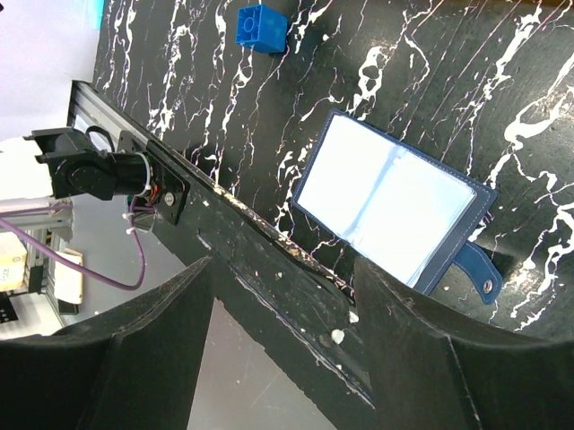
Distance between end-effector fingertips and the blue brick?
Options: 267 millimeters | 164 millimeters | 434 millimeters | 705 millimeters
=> 267 millimeters
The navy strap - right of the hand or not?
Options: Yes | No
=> Yes
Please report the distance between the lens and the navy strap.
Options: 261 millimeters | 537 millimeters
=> 261 millimeters
